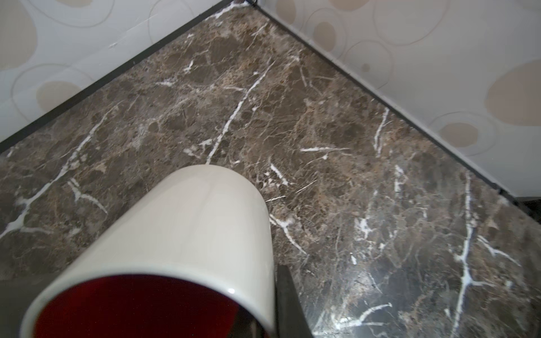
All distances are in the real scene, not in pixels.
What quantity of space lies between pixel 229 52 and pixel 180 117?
0.152 meters

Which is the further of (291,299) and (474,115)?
(474,115)

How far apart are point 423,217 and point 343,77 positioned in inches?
10.41

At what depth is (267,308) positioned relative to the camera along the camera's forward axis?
0.063m

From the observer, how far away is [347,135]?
0.324 metres

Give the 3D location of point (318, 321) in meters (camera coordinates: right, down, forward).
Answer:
(0.062, 0.177, 0.235)

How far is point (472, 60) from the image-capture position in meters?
0.294

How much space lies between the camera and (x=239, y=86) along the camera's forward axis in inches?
13.01

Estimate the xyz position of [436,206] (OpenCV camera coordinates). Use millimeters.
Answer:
(268, 56, 302)

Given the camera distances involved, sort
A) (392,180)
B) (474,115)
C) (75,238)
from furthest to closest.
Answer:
(474,115) > (392,180) > (75,238)

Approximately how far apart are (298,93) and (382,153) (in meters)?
0.176

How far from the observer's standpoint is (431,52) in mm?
321

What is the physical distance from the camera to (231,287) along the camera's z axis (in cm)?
5.6

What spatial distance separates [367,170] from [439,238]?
0.458 ft

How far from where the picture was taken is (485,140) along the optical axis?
1.159ft

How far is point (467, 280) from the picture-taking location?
0.272 m

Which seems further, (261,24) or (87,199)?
(261,24)
